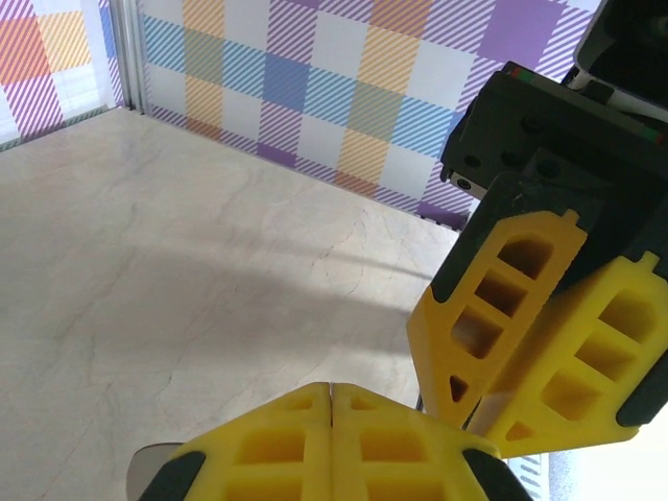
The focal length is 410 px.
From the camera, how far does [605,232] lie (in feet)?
0.366

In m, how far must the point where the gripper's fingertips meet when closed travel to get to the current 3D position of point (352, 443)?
0.026

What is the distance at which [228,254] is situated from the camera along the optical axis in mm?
554

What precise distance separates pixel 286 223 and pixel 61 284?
0.993 ft

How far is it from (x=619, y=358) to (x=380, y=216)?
59.9 centimetres

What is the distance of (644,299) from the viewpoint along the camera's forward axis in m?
0.096

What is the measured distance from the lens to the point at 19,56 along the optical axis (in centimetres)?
64.3

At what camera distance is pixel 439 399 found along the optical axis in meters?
0.103

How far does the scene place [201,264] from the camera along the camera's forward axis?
529mm

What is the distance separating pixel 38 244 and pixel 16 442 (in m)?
0.256

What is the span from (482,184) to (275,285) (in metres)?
0.409

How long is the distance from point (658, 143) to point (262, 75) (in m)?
0.755

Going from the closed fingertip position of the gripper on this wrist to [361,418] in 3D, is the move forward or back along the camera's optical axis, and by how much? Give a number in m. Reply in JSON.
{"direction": "back", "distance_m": 0.018}

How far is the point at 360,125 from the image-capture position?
0.748 metres

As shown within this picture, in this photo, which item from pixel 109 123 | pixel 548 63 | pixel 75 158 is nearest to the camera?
pixel 548 63

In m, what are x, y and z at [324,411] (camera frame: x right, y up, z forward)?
(-0.001, -0.030, 0.077)

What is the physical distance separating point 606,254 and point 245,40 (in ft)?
2.543

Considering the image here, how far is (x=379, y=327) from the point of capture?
0.504 metres

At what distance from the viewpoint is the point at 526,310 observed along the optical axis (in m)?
0.100

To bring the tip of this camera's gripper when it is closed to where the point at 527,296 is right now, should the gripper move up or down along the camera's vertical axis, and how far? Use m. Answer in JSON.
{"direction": "up", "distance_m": 0.024}

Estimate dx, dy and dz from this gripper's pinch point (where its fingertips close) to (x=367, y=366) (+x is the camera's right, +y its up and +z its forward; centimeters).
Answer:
(4.4, -9.3, 36.4)

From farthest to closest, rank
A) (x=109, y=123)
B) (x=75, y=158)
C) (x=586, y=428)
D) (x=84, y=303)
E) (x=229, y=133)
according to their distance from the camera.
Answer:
(x=229, y=133) → (x=109, y=123) → (x=75, y=158) → (x=84, y=303) → (x=586, y=428)

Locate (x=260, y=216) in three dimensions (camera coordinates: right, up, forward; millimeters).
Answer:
(-104, 54, 629)

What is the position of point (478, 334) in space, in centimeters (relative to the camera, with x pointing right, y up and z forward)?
(3.9, -2.2, 10.7)

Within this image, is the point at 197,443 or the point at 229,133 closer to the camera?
the point at 197,443

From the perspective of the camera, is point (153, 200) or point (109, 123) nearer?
point (153, 200)

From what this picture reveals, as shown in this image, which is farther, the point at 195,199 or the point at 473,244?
the point at 195,199
